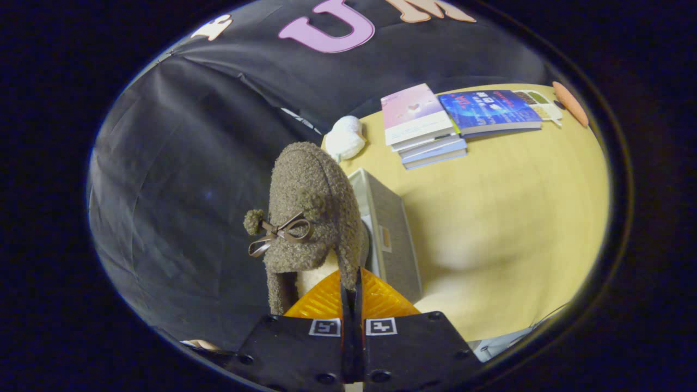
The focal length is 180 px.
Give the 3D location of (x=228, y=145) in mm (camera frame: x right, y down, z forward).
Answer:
(-470, -249, 524)

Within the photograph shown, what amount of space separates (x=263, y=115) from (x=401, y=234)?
0.769 metres

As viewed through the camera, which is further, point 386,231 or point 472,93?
point 472,93

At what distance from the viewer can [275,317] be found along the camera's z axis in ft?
0.211

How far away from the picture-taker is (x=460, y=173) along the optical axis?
1.132 feet

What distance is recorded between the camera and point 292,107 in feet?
2.385

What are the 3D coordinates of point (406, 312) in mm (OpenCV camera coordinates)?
(29, 68, 76)

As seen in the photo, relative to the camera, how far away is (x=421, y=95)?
38.4cm

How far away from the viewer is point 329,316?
76 mm

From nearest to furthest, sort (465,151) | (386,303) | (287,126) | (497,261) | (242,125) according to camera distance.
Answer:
(386,303) → (497,261) → (465,151) → (242,125) → (287,126)

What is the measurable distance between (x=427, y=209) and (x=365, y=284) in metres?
0.305

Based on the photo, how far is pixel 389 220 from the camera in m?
0.288

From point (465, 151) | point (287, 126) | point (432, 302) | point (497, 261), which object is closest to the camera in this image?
point (497, 261)

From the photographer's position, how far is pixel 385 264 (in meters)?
0.215

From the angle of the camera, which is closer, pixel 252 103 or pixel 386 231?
pixel 386 231

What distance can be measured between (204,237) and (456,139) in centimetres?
81.2

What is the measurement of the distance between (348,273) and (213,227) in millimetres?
608

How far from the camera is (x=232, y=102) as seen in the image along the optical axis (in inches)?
19.85

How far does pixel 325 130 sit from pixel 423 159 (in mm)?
679

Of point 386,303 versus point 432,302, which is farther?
point 432,302

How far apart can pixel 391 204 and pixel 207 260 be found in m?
0.628

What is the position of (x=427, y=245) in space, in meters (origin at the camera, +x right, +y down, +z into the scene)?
(0.154, 0.102, 0.339)

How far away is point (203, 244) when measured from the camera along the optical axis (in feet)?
1.439
